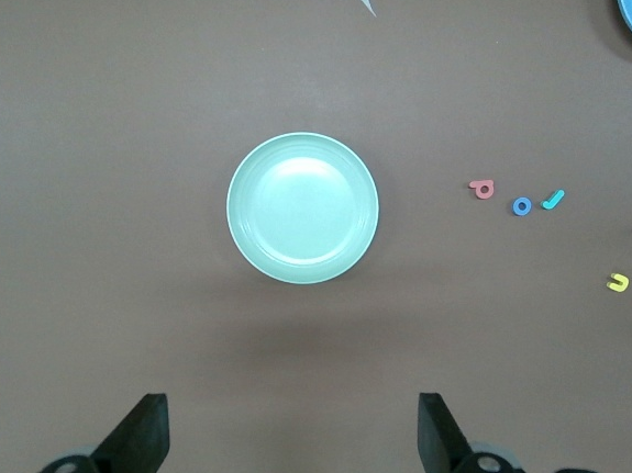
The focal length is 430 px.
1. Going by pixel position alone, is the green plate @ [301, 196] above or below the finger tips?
Above.
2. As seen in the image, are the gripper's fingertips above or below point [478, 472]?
Above.
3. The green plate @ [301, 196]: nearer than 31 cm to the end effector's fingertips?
No.
